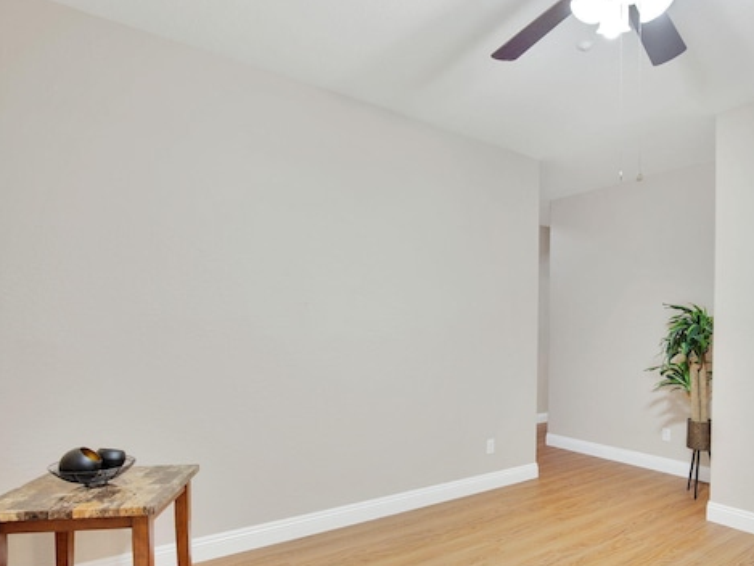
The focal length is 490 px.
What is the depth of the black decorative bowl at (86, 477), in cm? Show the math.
Edges: (47, 471), (135, 461)
Real size ≈ 35.2 cm
Apparent size = √((135 − 47)² + (471 − 461)²) = 89 px
Depth = focal length × real size ÷ apparent size = 490 × 35.2 ÷ 89 = 193.8 cm
